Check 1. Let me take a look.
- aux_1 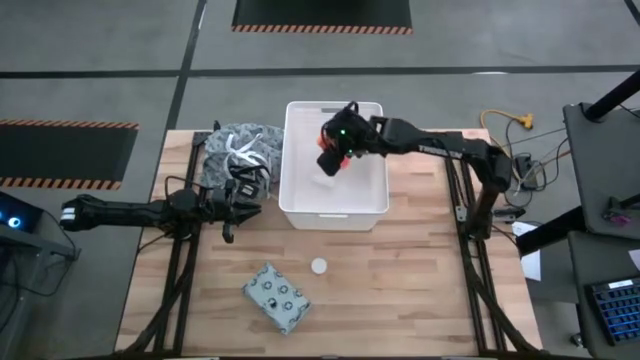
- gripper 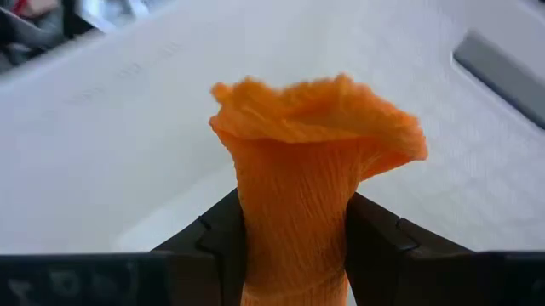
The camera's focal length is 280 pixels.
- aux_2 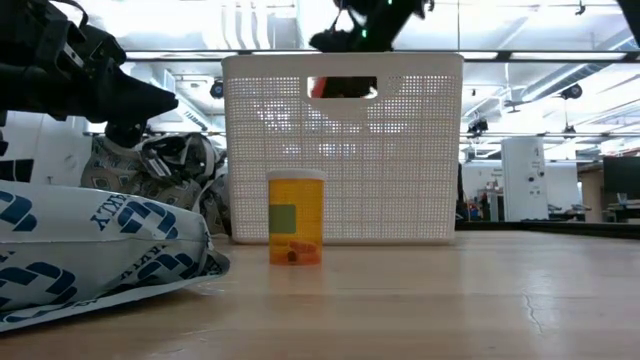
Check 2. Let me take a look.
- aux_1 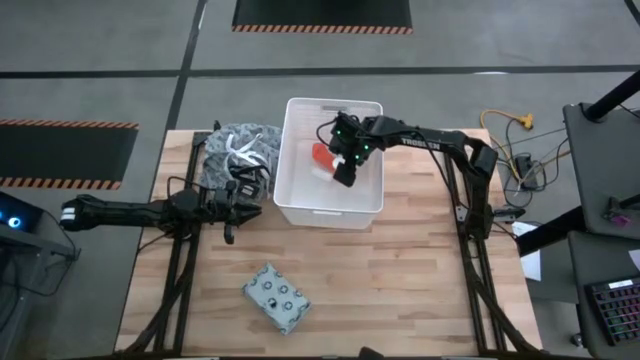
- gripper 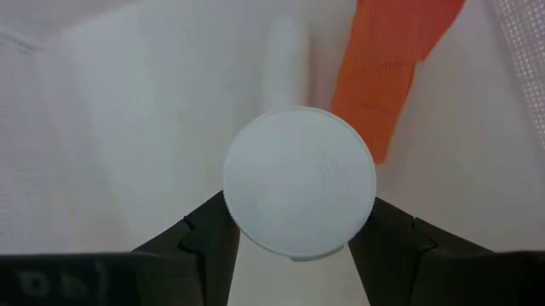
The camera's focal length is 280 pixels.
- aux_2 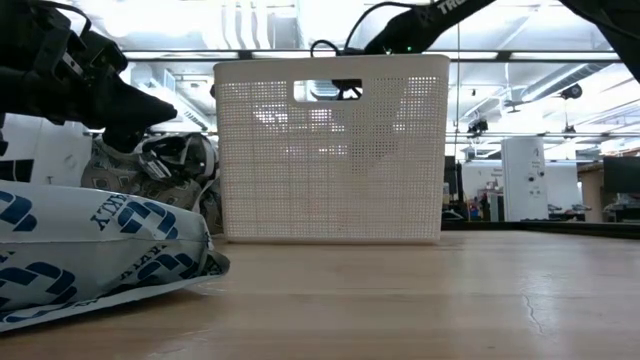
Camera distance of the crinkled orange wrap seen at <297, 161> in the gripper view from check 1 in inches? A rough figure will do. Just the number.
3
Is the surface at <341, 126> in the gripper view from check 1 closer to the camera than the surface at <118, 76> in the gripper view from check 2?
Yes
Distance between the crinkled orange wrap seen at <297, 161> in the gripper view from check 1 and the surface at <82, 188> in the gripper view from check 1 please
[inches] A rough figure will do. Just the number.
9
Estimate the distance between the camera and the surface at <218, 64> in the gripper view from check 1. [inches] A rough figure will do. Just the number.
8
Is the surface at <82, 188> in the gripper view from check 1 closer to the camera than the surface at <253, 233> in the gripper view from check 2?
No
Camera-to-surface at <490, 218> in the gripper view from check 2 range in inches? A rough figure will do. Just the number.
7
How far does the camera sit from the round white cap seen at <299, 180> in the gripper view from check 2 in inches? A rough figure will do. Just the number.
3
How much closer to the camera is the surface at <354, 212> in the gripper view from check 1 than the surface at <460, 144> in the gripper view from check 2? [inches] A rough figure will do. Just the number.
4
